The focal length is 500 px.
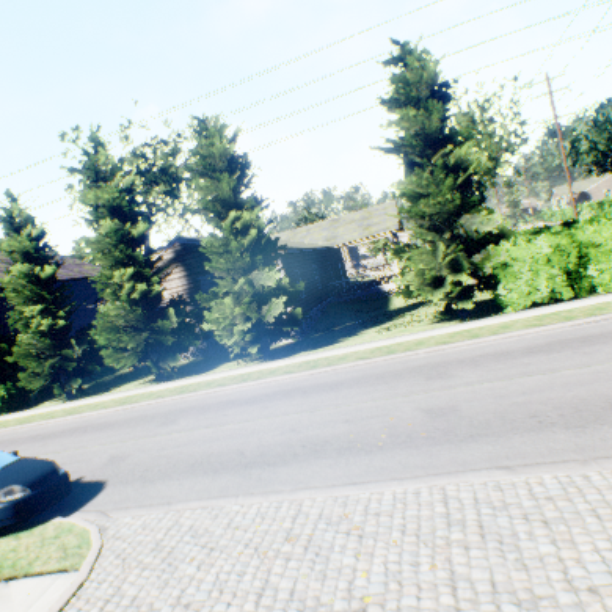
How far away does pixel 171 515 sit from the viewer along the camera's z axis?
8.30 meters

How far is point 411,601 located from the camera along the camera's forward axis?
200 inches

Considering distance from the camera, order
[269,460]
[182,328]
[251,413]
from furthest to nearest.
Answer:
[182,328] > [251,413] > [269,460]

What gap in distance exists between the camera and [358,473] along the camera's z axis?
838 cm

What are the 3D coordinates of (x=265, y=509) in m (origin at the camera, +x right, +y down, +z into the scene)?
(-0.65, 3.20, 7.78)

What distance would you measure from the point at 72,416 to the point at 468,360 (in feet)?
49.7

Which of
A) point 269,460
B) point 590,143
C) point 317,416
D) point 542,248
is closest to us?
point 269,460

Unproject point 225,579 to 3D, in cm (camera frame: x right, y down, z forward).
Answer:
(-102, 340, 608)

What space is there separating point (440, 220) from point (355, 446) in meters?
12.5

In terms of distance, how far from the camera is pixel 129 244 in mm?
22710

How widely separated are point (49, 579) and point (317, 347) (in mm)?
16048

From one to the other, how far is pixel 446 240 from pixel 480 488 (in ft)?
46.7

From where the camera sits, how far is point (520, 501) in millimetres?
6431

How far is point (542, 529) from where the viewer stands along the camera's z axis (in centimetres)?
574

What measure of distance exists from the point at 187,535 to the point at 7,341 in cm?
2414

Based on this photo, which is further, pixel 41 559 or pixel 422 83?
pixel 422 83

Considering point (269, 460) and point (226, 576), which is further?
point (269, 460)

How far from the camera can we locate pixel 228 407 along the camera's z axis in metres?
15.2

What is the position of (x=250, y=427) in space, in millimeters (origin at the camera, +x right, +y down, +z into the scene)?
(-1441, 3073, 12456)

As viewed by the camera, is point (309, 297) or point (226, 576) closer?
point (226, 576)

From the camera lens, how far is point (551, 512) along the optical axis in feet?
19.8

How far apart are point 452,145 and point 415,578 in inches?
676

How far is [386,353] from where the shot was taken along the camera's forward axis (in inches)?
666
